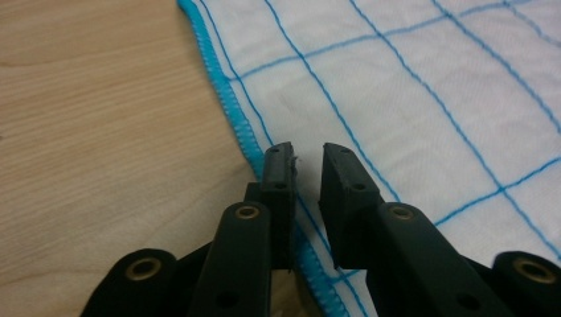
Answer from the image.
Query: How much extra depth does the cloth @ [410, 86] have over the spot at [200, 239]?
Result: 3.8 centimeters
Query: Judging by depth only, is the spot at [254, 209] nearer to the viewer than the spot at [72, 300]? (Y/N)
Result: Y
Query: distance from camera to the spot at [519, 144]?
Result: 13.1 centimeters
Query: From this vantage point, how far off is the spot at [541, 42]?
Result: 15.9 centimeters
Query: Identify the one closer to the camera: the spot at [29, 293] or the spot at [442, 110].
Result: The spot at [29, 293]
